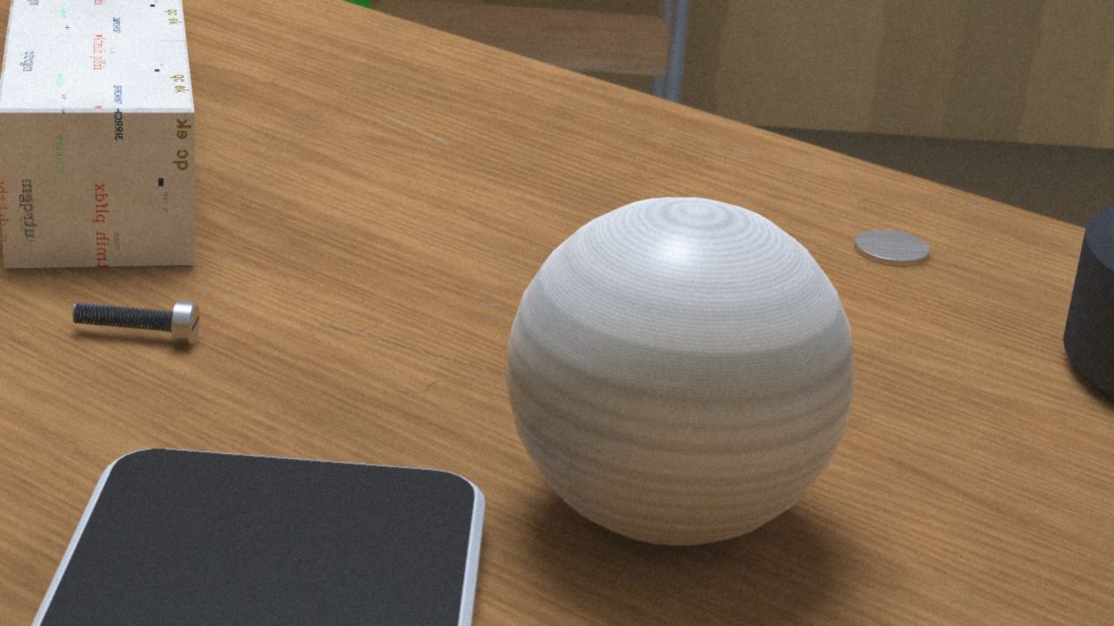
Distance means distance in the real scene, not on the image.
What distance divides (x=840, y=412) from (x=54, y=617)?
0.141 meters

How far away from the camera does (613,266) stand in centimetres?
35.0

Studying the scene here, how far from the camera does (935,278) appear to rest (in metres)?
0.501

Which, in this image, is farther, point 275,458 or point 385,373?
point 385,373

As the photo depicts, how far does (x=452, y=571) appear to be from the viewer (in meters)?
0.351

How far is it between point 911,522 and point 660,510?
66 millimetres

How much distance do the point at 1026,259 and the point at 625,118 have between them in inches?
5.24

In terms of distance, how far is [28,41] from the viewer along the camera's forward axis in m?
0.491

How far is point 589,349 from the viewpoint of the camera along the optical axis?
346mm

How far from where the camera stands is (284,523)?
1.183 feet

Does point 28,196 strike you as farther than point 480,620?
Yes

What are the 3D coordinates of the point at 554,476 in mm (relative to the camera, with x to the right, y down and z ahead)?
(0, 30, 361)

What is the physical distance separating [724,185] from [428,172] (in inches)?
3.21

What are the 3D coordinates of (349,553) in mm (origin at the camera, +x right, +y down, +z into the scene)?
(-37, 43, 354)

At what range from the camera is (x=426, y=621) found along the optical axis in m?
0.337

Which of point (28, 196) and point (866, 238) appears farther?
point (866, 238)

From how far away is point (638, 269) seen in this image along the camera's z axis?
0.348m
